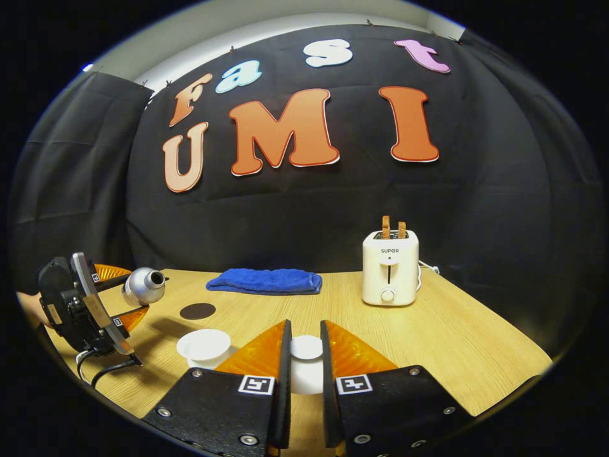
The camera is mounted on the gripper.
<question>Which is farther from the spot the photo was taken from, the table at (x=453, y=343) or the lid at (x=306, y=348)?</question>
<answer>the table</answer>
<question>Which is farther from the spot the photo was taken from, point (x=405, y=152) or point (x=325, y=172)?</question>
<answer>point (x=325, y=172)</answer>
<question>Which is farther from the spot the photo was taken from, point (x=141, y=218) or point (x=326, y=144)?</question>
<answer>point (x=141, y=218)</answer>
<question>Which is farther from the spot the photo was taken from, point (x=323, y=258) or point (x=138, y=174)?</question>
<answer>point (x=138, y=174)</answer>
